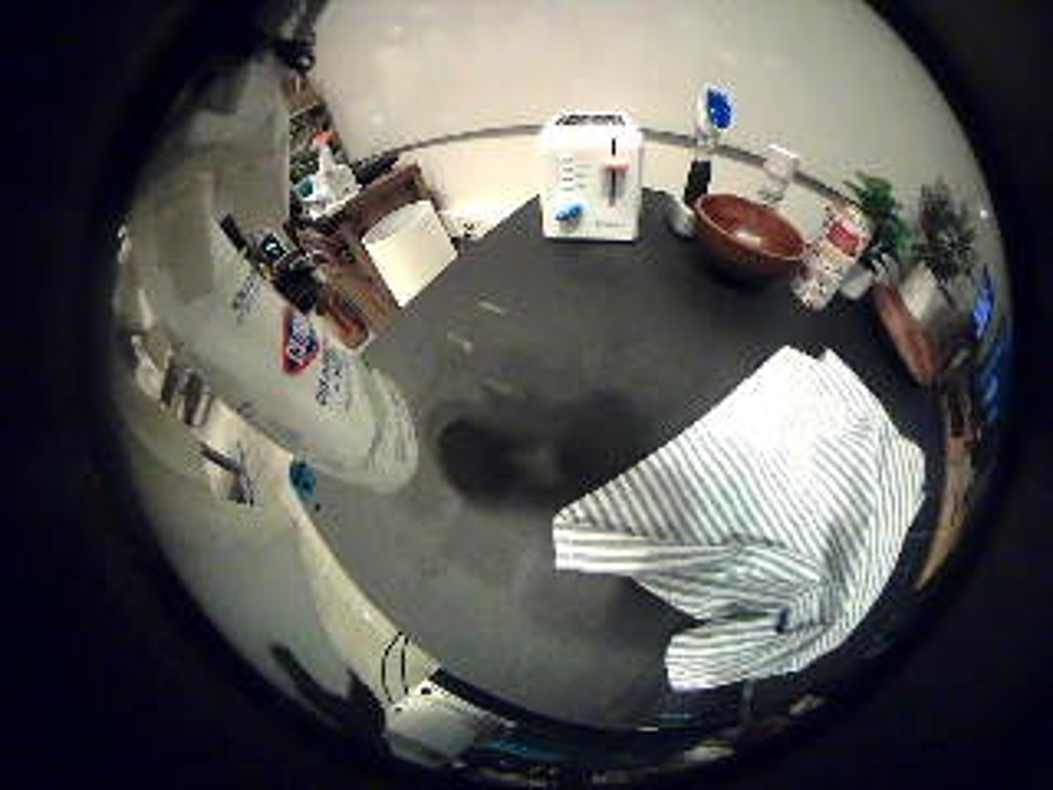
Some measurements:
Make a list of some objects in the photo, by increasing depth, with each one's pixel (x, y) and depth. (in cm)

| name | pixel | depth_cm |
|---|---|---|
| white toaster | [590, 162] | 30.6 |
| brown wooden bowl | [748, 241] | 35.4 |
| white paper towel roll | [409, 245] | 71.4 |
| brown wooden box | [376, 199] | 73.3 |

